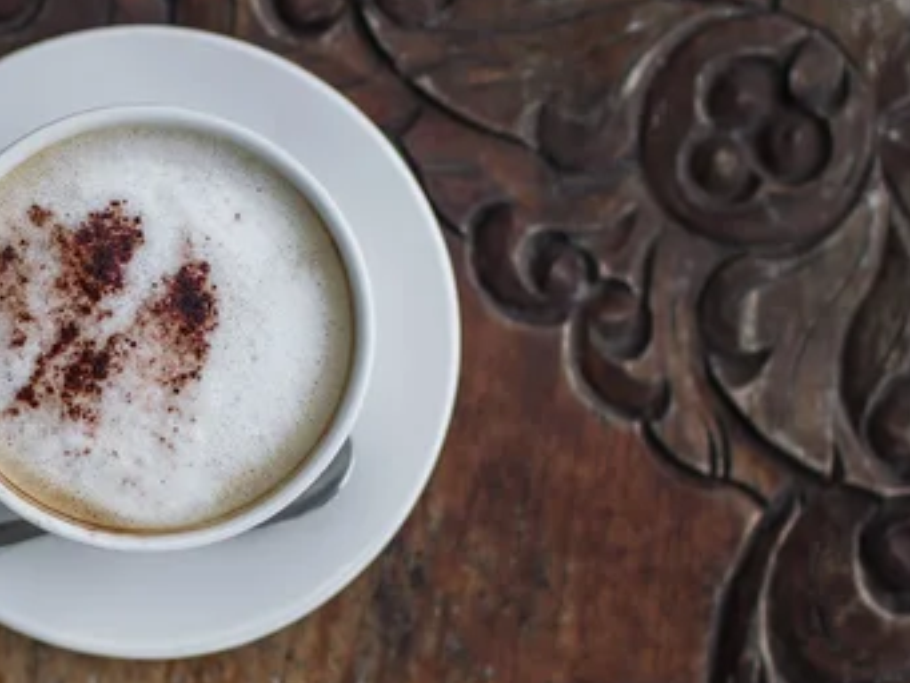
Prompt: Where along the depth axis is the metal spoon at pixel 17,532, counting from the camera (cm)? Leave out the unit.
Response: 55.4

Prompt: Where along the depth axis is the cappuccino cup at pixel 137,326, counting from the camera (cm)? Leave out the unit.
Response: 52.4

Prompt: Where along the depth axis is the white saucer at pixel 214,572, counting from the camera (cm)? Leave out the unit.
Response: 56.3

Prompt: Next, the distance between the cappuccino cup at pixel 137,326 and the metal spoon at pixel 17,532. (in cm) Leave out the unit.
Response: 6.5

